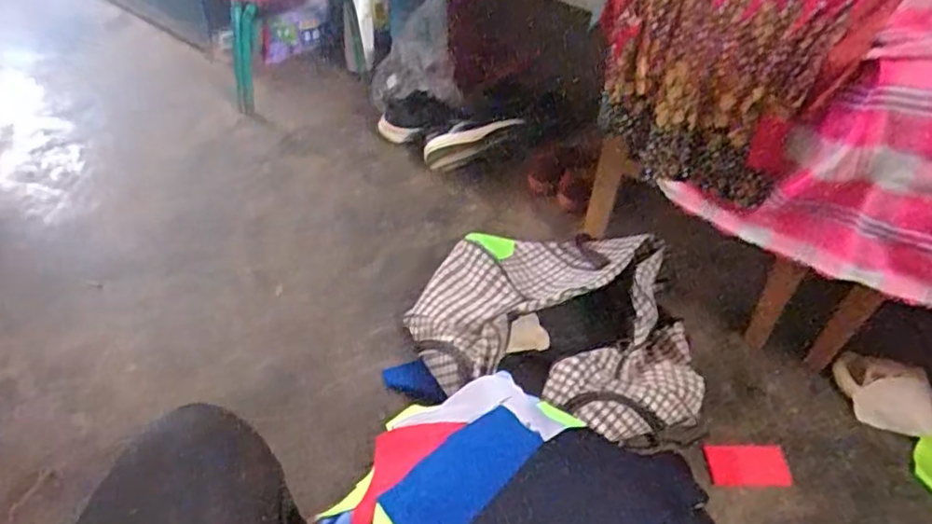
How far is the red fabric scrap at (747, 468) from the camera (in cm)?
101.8
